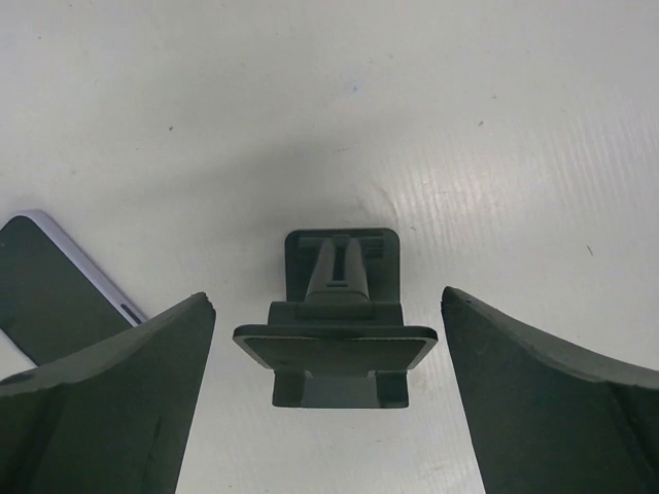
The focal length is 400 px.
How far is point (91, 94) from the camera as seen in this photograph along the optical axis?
25.0 centimetres

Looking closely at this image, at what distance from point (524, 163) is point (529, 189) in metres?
0.016

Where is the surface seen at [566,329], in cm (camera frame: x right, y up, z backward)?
(14.7, -4.8, -24.8)

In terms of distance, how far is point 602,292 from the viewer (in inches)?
9.63

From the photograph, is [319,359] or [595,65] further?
[595,65]

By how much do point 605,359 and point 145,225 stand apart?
0.823 feet

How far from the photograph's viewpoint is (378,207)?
0.812ft

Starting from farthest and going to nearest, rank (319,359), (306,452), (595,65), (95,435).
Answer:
(306,452) → (595,65) → (319,359) → (95,435)

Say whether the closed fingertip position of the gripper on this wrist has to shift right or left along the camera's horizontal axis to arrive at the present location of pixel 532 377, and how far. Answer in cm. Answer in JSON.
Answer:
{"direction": "right", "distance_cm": 4.3}

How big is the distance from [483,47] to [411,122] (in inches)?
2.34

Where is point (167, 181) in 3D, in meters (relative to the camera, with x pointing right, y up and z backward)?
(-0.103, 0.045, -0.253)

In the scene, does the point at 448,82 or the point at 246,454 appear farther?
the point at 246,454

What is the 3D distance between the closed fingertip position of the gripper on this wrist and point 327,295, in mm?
15

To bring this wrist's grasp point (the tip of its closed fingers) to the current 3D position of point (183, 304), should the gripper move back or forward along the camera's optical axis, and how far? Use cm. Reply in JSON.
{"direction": "back", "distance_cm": 1.9}

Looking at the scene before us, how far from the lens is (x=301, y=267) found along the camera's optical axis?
0.249 metres

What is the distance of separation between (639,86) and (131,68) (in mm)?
304

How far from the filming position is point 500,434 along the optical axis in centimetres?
10.0

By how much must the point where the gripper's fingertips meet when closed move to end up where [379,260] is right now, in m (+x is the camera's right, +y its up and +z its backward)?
(0.031, 0.013, -0.096)

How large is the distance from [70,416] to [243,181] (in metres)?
0.196

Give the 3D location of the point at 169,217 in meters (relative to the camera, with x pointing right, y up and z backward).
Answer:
(-0.103, 0.022, -0.256)

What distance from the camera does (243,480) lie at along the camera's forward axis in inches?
10.75

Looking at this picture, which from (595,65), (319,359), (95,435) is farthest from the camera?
(595,65)

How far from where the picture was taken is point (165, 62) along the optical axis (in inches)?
9.65

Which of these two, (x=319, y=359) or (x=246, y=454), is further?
(x=246, y=454)

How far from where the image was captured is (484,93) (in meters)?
0.236

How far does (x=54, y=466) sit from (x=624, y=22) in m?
0.315

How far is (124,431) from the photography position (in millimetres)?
86
